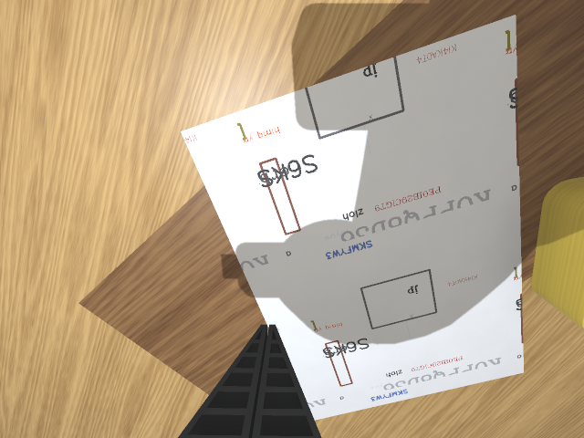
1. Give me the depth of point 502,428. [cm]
From the viewpoint of this photo, point 502,428 is 30.2 cm away.
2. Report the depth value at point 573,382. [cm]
The range from the camera to point 573,382 is 27.8 cm.
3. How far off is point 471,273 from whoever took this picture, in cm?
Point 471,273 is at a depth of 22.9 cm.
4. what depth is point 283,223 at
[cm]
From the viewpoint of this photo, point 283,223 is 21.0 cm away.
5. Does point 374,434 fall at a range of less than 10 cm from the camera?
no
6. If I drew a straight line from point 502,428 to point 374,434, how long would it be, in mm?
Point 502,428 and point 374,434 are 134 mm apart.
